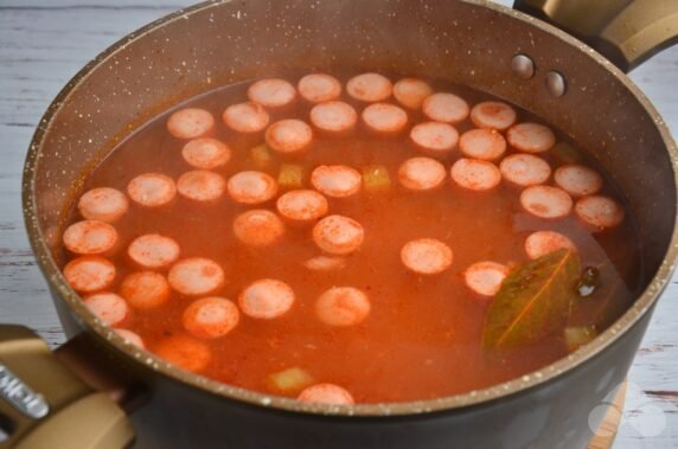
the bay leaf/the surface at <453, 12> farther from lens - The surface at <453, 12>
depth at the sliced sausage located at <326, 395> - 21 inches
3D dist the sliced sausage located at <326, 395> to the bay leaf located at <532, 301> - 4 inches
